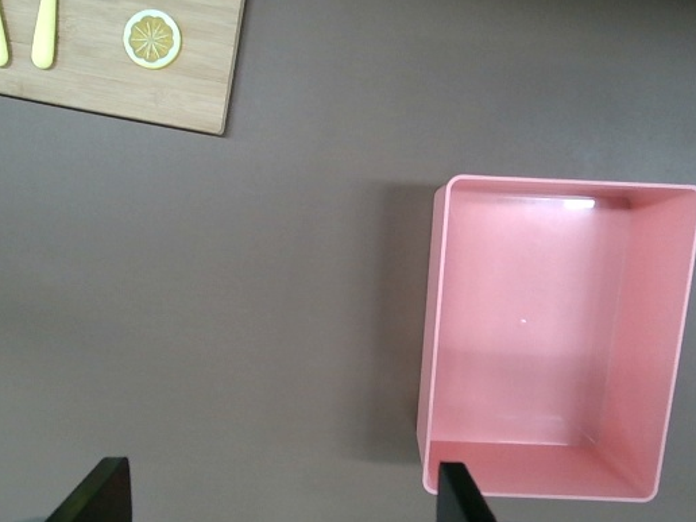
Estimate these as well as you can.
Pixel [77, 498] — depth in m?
~0.119 m
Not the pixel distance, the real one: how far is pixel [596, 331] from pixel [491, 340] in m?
~0.122 m
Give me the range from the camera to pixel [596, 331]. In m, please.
~0.614 m
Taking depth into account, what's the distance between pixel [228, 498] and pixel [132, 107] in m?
~0.473 m
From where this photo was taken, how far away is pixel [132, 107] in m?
~0.558 m
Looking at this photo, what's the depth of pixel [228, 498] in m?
~0.627 m
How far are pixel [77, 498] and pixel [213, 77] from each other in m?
~0.508 m
